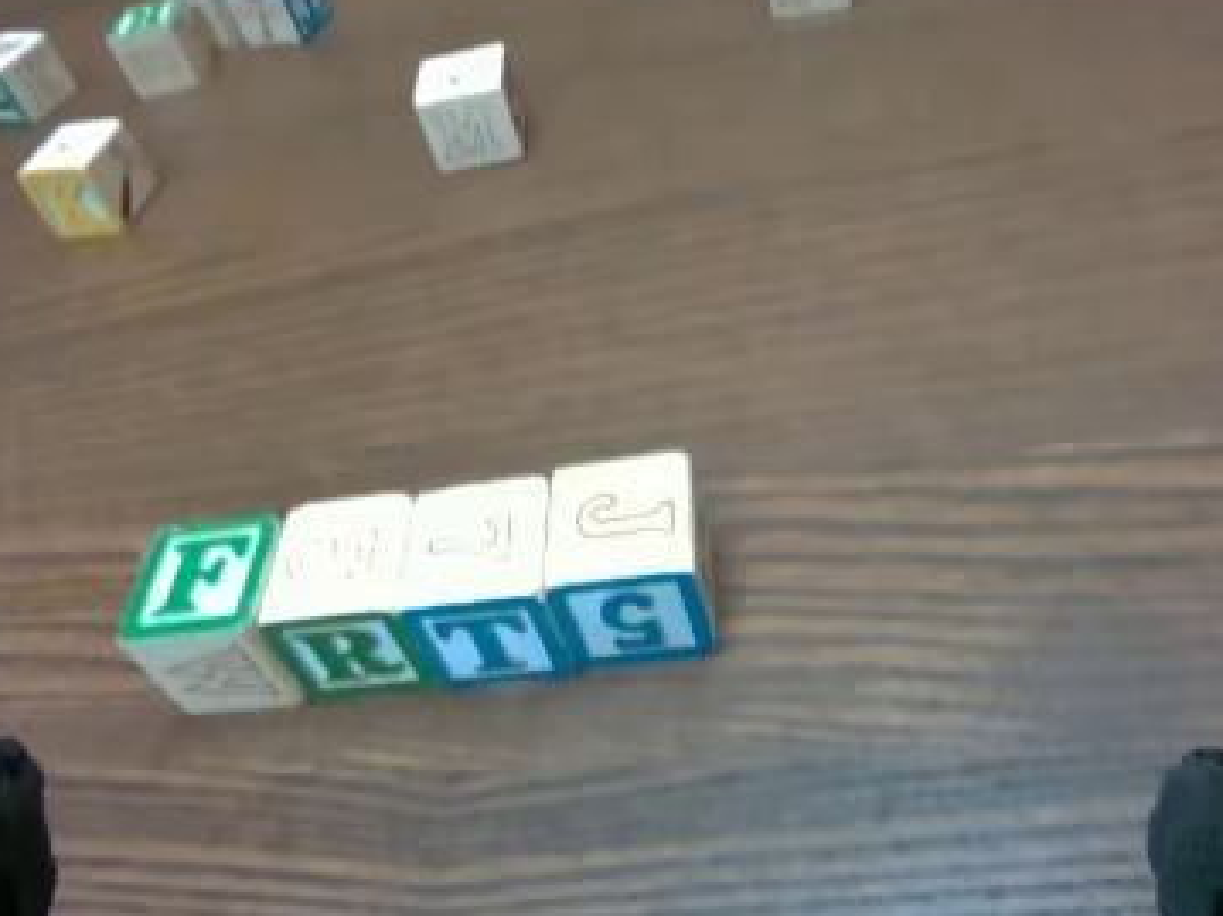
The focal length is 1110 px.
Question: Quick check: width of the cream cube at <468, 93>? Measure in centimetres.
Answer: 3.3

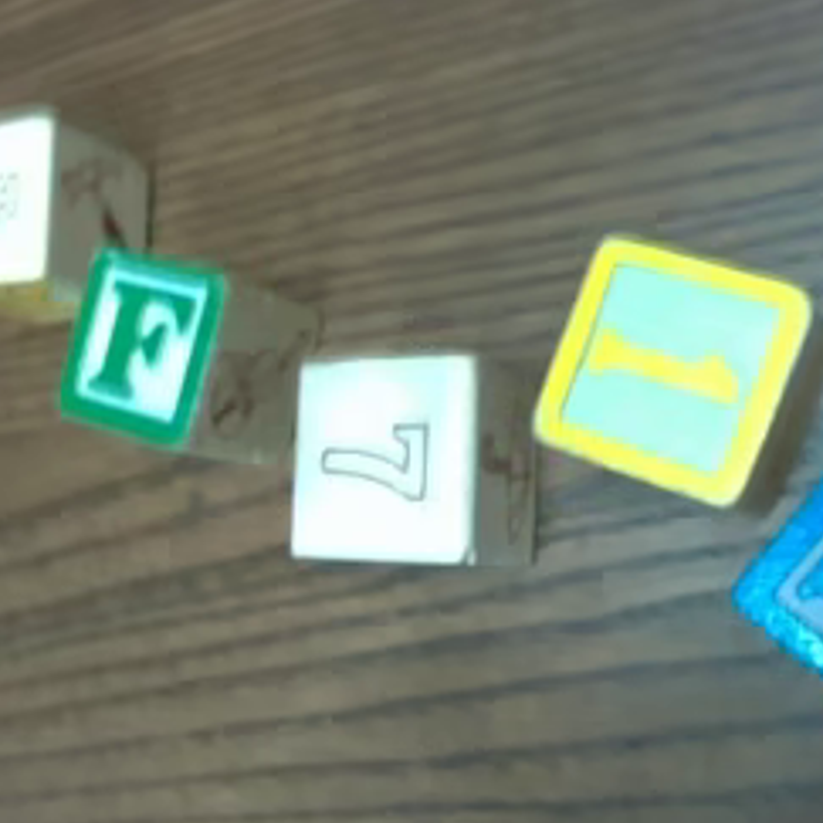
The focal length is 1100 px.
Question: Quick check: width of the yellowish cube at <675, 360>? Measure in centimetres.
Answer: 3.0

